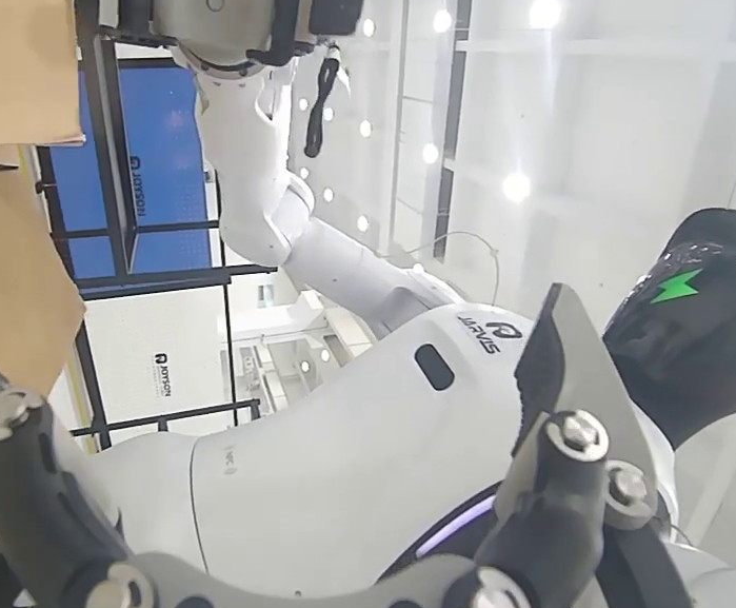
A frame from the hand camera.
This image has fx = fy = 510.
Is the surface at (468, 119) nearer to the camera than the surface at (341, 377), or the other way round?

The surface at (341, 377)

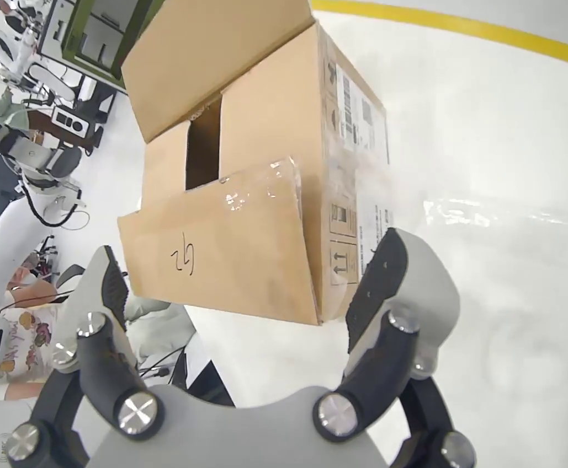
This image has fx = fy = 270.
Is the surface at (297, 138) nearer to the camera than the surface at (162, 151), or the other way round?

The surface at (297, 138)

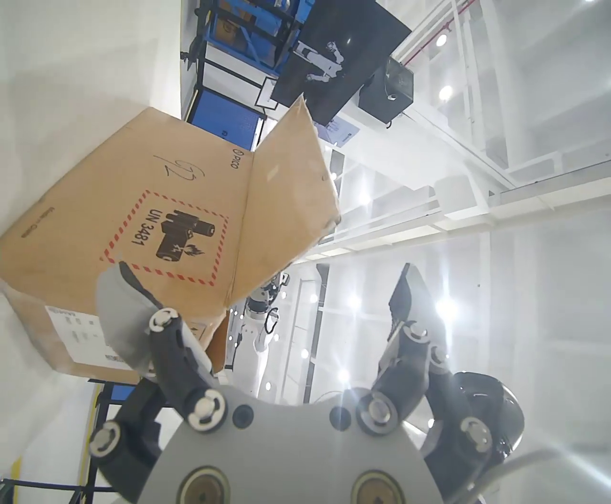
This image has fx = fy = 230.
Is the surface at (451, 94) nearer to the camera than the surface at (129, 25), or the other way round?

The surface at (129, 25)

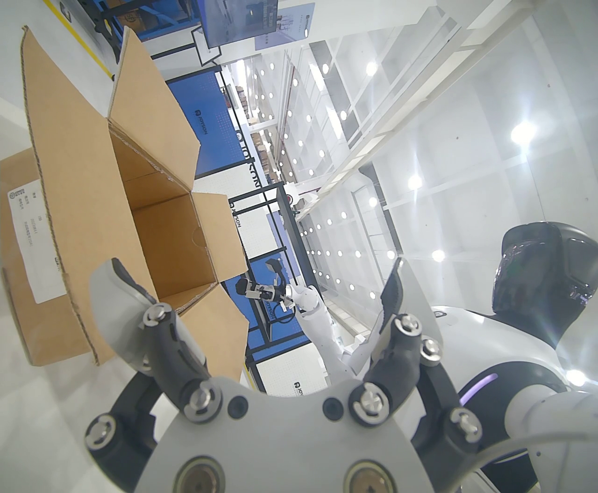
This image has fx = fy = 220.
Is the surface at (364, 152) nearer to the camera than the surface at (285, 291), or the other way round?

The surface at (285, 291)

